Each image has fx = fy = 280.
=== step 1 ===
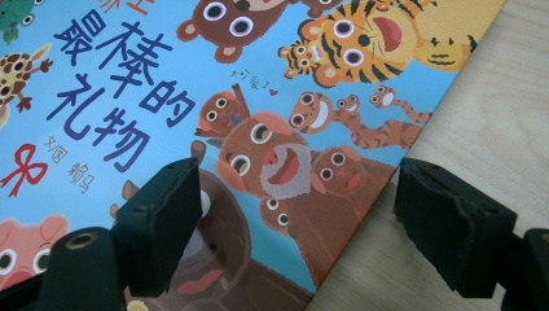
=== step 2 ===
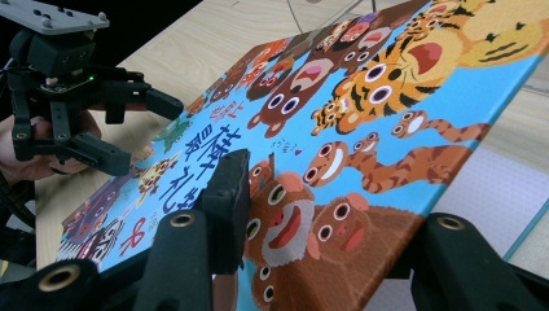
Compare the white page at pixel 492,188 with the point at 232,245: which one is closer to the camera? The point at 232,245
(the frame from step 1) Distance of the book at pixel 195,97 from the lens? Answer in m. Around 0.087 m
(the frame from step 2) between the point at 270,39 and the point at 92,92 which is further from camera The point at 270,39
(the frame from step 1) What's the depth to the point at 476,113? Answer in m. Around 0.081 m
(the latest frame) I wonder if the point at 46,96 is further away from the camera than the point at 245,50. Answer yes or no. No
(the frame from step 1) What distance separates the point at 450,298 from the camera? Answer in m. Around 0.067 m
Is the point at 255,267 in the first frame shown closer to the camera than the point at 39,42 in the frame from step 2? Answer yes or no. Yes
